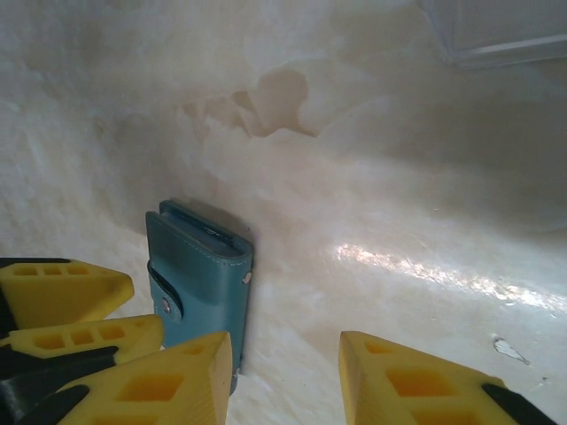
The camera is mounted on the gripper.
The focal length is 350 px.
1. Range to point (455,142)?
111 millimetres
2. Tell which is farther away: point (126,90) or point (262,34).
Point (126,90)
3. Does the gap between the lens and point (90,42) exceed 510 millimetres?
No
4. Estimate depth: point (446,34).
103 millimetres
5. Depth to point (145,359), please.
74 millimetres
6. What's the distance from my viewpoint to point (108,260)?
292 millimetres
